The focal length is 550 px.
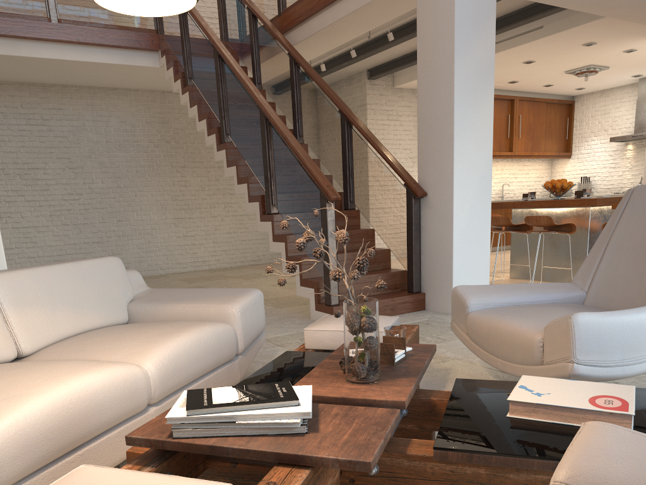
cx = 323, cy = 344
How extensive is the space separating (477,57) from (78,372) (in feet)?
13.1

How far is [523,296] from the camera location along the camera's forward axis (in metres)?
2.90

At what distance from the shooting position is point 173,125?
8.86 meters

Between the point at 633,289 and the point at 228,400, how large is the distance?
2.07 m

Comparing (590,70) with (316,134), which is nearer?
(316,134)

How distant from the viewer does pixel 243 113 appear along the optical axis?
547 cm

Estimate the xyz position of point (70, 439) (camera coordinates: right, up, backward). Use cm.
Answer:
(-85, -32, -185)

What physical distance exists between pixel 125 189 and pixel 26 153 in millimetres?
1412

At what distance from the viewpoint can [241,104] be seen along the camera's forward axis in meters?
5.49

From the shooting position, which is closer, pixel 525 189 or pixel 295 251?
pixel 295 251

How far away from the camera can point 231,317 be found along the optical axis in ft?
9.68

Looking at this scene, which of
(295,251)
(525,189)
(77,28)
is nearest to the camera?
(295,251)

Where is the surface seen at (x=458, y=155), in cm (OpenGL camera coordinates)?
(111, 154, -449)

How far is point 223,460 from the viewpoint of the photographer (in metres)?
1.72

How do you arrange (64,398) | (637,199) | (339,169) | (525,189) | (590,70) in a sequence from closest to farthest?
1. (64,398)
2. (637,199)
3. (339,169)
4. (590,70)
5. (525,189)

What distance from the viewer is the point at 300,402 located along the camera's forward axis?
1537 mm

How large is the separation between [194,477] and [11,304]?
141 centimetres

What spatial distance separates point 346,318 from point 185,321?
1.33 meters

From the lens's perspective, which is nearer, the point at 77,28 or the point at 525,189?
the point at 77,28

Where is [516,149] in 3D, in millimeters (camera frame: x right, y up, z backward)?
(3597, 3627, -10198)

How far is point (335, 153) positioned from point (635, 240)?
375 cm

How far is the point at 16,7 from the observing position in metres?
6.37

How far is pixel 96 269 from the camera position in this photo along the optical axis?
300cm
